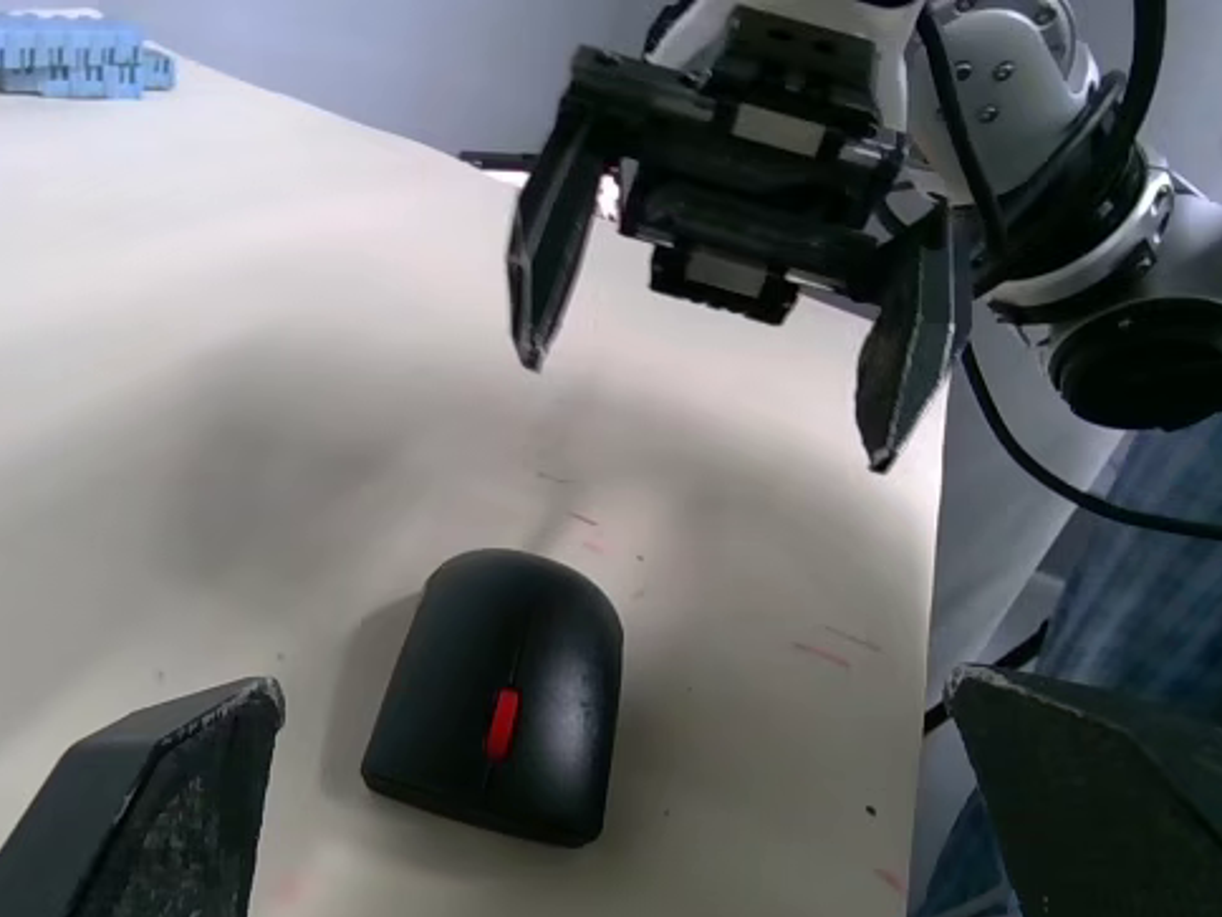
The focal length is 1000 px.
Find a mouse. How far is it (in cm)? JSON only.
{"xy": [498, 718], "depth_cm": 22.3}
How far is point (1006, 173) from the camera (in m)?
0.290
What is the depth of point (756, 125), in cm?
21.7
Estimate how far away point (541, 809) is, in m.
0.213
